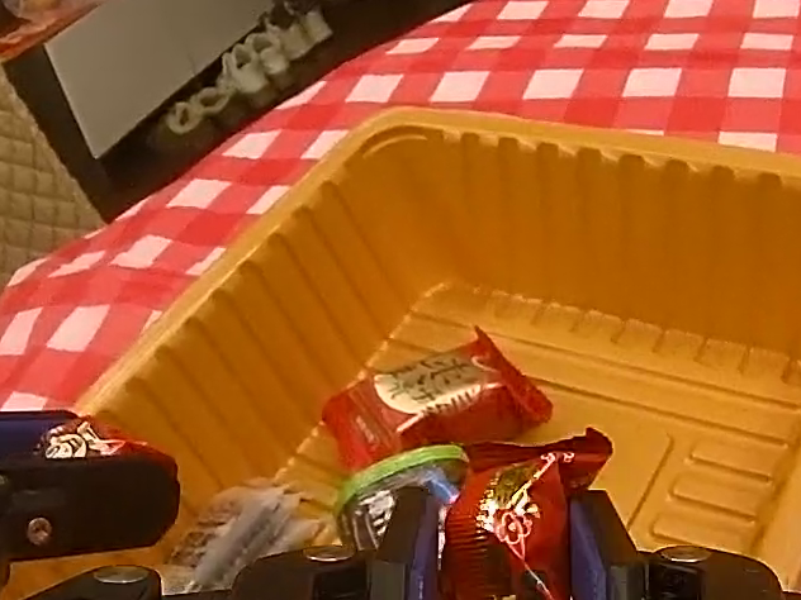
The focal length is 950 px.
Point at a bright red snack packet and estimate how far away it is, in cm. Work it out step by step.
Position in the image: (465, 395)
Opposite edges: (336, 447), (522, 373)
Apparent size = √((522 - 336)² + (447 - 373)²) = 200 px
True size ≈ 6.6 cm
Distance from the camera = focal length · true size / apparent size = 950 · 6.6 / 200 = 31.4 cm
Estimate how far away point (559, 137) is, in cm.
33.3
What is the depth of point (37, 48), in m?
1.91
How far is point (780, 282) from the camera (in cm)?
30.8
